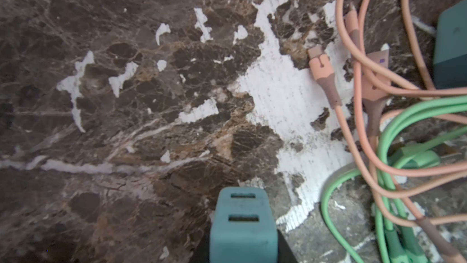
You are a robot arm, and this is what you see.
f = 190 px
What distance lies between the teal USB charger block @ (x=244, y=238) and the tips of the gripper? around 3.0cm
